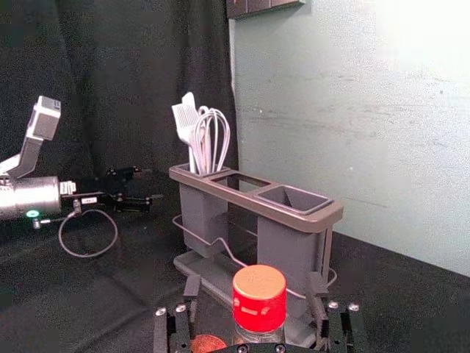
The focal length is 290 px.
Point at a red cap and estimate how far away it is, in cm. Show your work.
Position in the image: (260, 294)
Edges: (259, 265), (259, 332)
Apparent size = 332 − 265 = 67 px
Real size ≈ 3.3 cm
Distance = focal length × real size ÷ apparent size = 290 × 3.3 ÷ 67 = 14.3 cm
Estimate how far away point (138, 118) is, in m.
0.898
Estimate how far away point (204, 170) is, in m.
0.387
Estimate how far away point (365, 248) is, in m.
0.491
